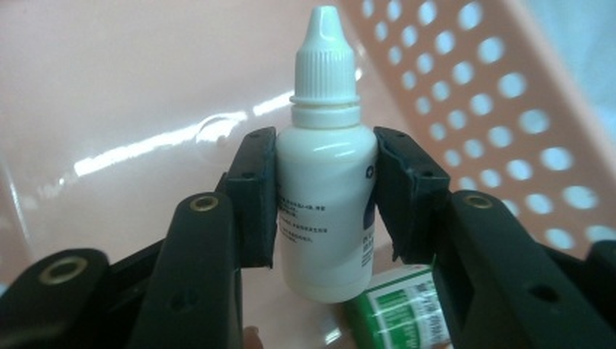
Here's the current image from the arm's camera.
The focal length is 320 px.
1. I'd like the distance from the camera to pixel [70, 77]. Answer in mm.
approximately 157 millimeters
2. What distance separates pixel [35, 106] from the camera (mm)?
approximately 152 millimeters
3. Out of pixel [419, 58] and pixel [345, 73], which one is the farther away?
pixel [419, 58]
